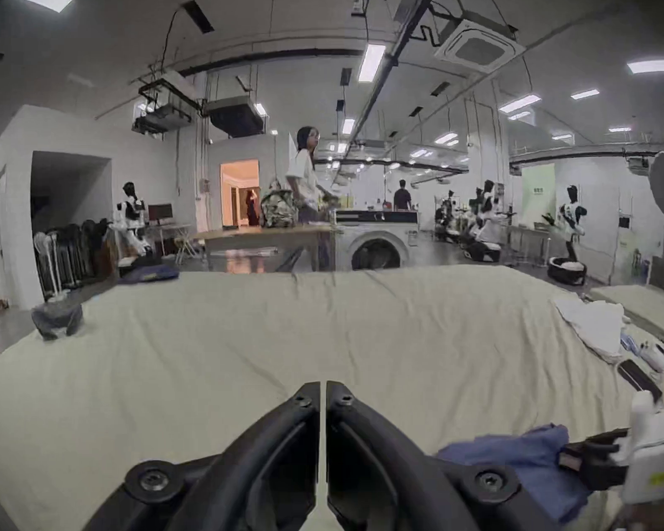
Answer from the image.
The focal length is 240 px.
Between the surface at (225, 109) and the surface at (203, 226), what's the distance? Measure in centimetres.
305.2 centimetres
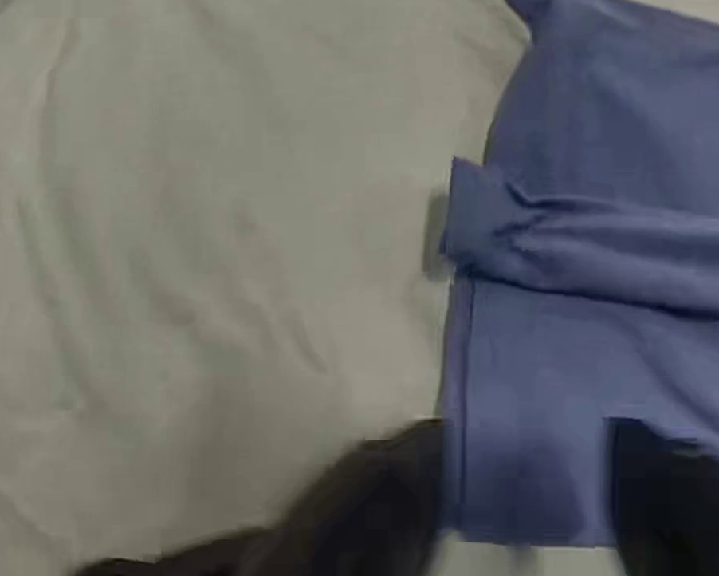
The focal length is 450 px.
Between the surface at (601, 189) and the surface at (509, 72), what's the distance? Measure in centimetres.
7.8 centimetres
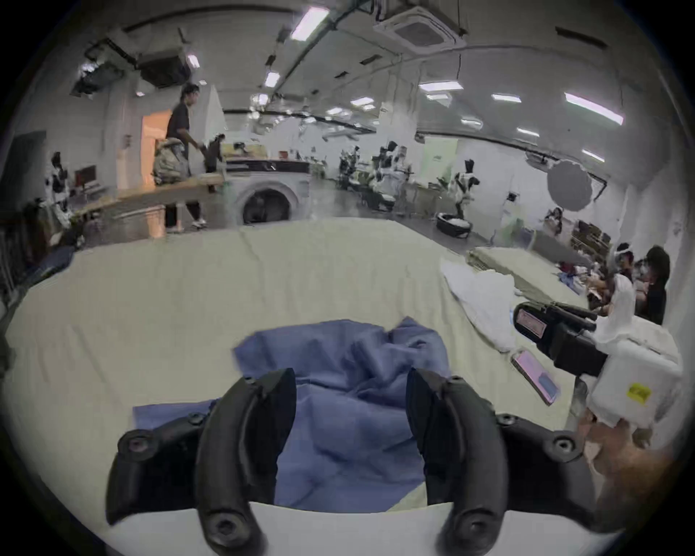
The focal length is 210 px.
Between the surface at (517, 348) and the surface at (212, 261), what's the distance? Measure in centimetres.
84.1 centimetres
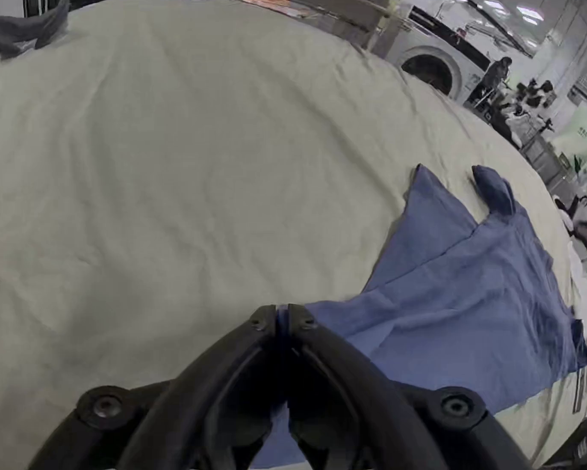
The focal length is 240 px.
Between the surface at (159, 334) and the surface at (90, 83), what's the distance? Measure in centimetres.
28.8 centimetres
